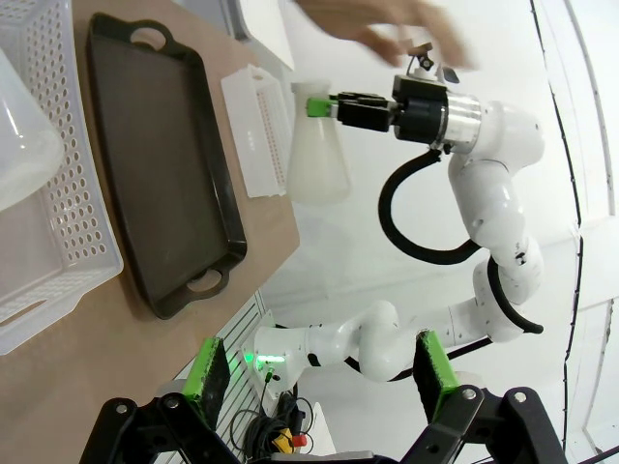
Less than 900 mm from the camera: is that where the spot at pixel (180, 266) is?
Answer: Yes.
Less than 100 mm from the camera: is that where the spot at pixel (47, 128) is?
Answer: No.
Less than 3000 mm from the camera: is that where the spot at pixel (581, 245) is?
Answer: Yes.
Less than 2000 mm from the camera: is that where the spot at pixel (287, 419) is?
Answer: Yes.
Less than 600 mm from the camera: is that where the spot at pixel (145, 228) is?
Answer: Yes.
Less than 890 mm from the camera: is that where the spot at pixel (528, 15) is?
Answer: No.
